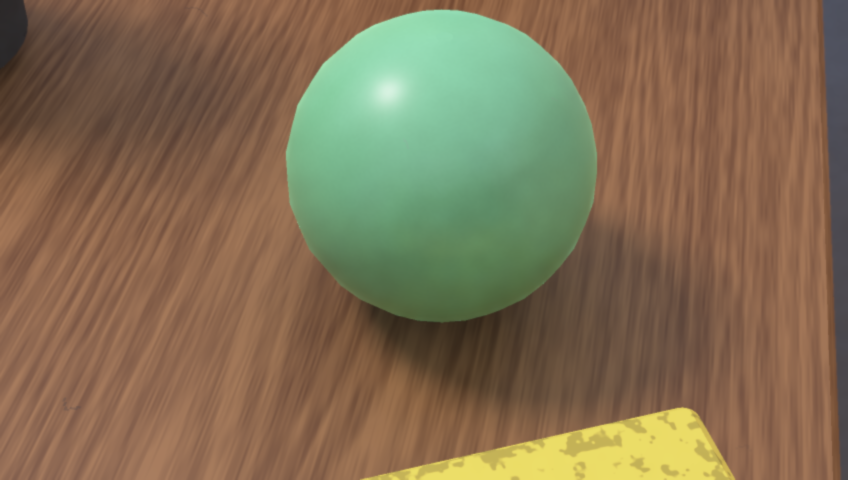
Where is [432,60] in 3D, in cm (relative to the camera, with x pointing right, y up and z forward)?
(0.2, 3.5, 27.7)

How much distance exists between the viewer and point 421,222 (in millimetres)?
273

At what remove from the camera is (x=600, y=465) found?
0.26m

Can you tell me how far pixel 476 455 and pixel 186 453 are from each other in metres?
0.07

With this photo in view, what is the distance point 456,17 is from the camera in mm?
289

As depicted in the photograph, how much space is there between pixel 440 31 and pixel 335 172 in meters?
0.04

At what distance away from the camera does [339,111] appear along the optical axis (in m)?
0.28

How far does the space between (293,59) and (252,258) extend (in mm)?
81

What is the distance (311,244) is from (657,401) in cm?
8.1

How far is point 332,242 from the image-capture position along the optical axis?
28.6cm

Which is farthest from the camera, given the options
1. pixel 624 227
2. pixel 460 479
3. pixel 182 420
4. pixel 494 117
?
pixel 624 227

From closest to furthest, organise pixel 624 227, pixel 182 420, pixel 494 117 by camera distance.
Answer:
1. pixel 494 117
2. pixel 182 420
3. pixel 624 227

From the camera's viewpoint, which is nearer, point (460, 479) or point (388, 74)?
point (460, 479)

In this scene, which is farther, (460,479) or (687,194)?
(687,194)

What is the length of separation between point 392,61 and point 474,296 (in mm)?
50

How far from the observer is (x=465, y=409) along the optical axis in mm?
297

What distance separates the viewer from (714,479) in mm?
253

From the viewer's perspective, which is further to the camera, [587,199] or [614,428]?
[587,199]

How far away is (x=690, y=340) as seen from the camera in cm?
31.3

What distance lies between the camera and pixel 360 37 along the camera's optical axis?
29.3cm

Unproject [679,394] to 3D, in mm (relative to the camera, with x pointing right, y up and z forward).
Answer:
(55, -33, 301)

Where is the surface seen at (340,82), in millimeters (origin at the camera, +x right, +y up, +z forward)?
(-17, 32, 283)

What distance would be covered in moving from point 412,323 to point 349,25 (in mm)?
121
